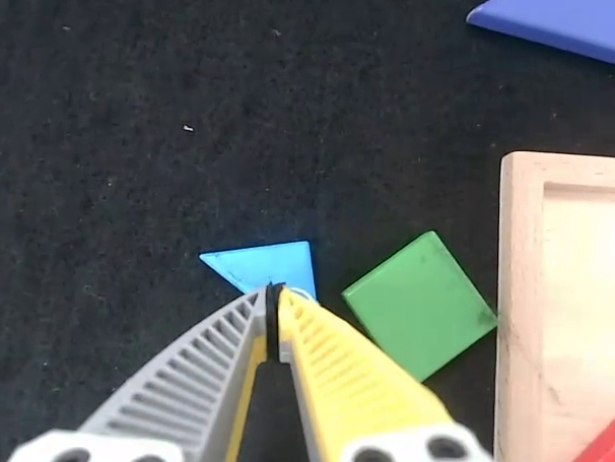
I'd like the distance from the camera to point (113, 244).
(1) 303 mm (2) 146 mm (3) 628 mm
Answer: (2)
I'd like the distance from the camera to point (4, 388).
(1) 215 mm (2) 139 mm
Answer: (2)
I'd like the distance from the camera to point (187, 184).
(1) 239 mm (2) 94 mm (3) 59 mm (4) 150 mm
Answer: (4)
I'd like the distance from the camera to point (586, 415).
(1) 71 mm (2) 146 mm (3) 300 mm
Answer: (2)
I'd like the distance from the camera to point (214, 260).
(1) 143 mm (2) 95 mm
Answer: (1)
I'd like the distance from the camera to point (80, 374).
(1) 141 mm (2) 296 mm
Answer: (1)
